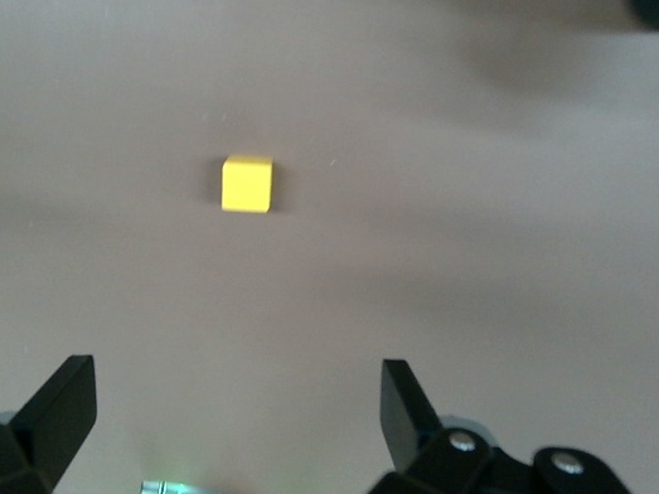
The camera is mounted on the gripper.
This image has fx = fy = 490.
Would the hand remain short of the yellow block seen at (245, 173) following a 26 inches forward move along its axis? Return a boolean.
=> False
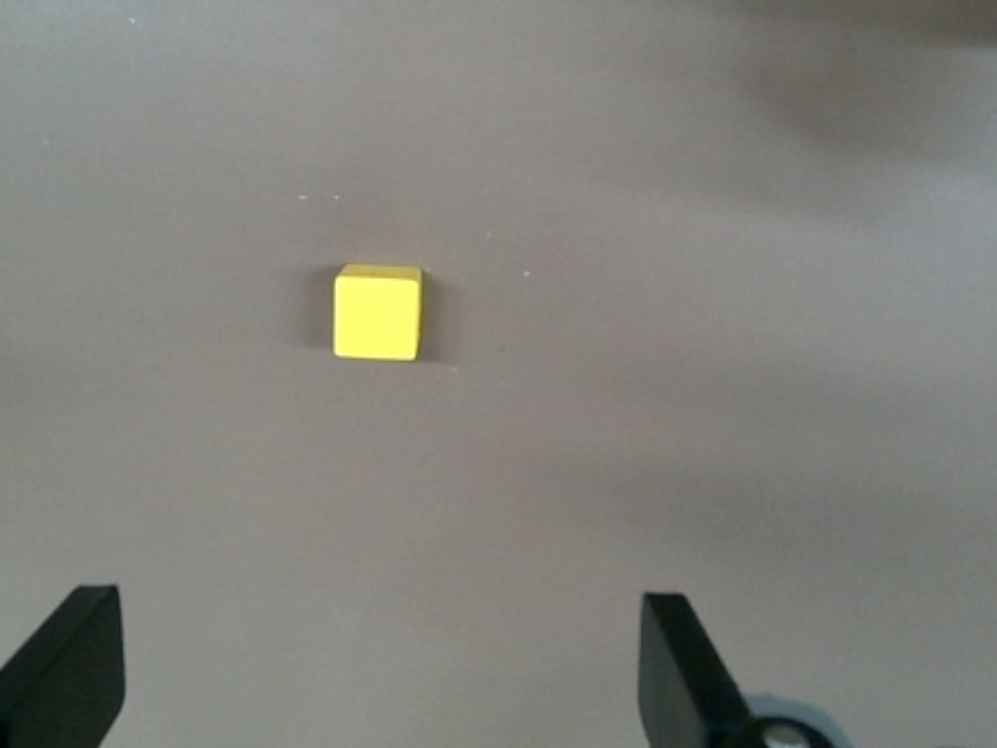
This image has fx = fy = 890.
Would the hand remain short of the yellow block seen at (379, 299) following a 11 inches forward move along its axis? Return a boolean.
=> True
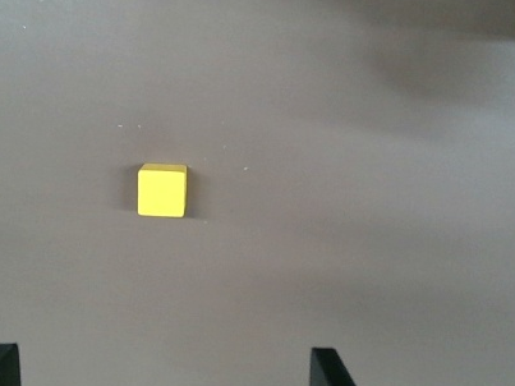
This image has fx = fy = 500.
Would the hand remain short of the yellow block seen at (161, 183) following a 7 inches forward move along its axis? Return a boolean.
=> True
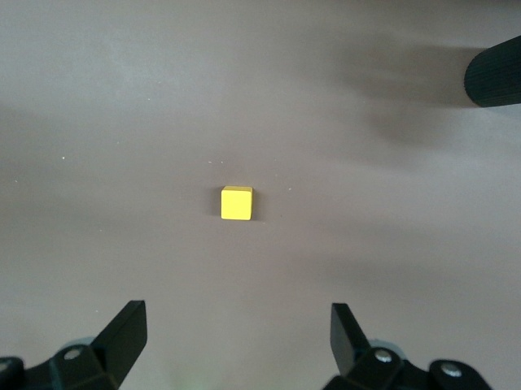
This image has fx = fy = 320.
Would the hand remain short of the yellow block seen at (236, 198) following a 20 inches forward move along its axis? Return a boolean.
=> False
